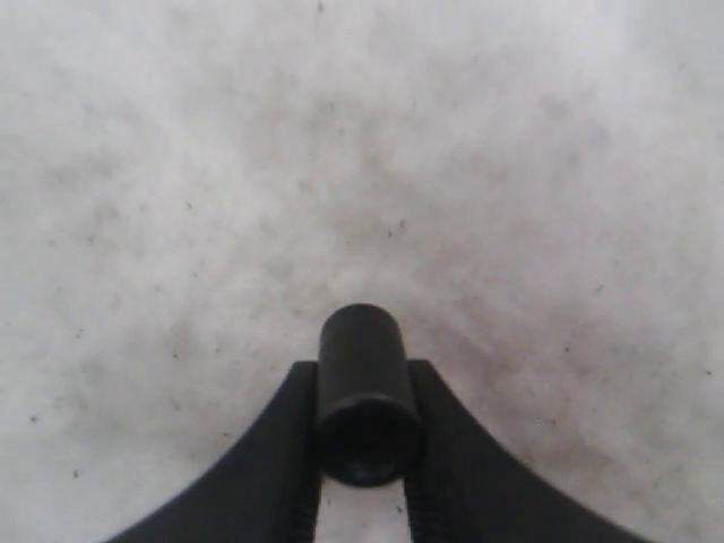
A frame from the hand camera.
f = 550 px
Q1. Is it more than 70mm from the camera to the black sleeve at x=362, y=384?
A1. Yes.

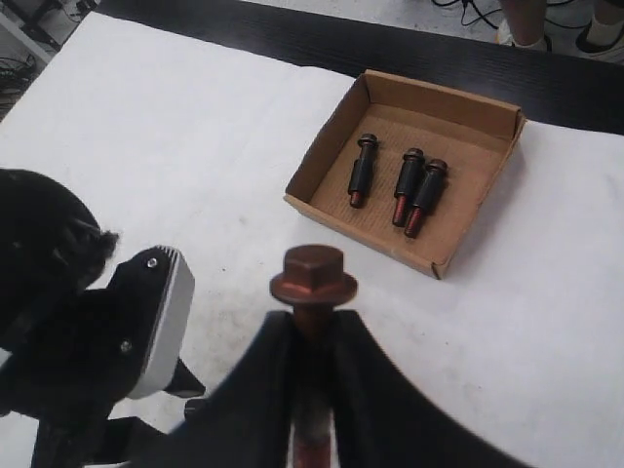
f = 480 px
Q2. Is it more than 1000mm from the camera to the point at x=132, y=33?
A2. No.

